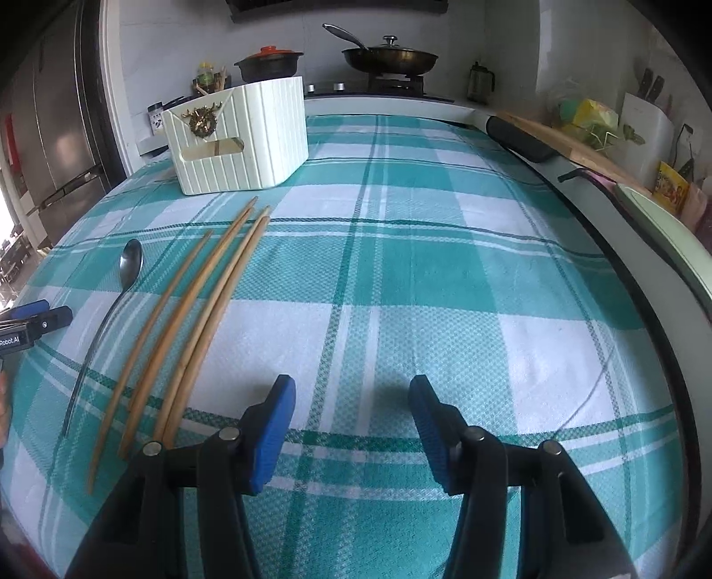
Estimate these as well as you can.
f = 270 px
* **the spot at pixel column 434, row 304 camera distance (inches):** 6.2
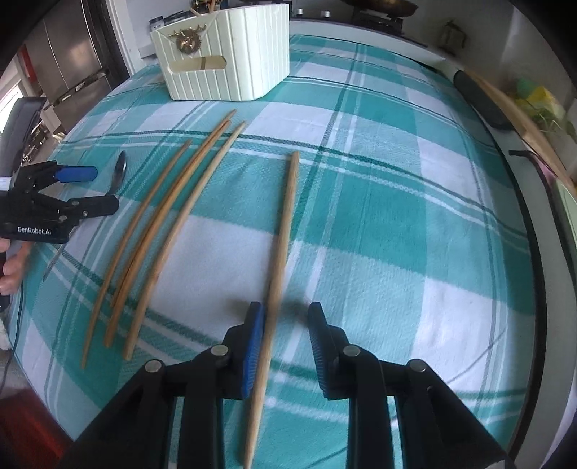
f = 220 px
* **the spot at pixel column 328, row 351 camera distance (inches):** 3.1
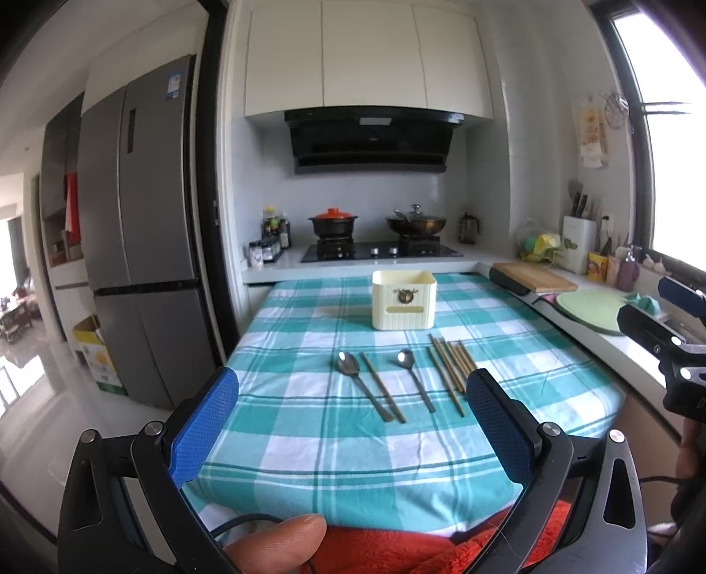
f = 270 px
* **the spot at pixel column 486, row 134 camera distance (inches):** 46.6
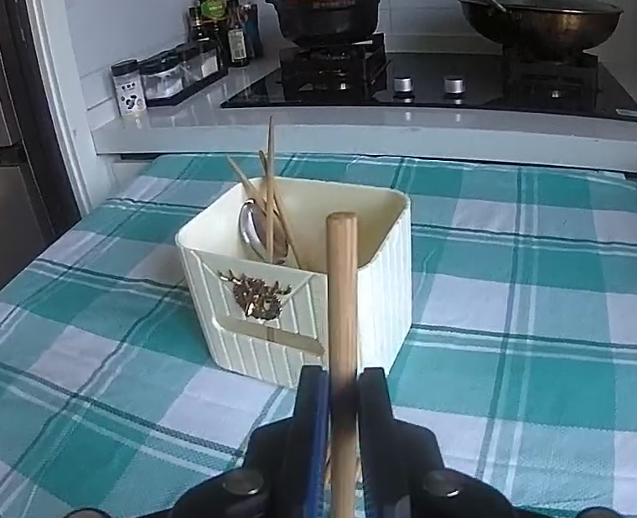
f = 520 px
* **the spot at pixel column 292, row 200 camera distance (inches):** 18.1
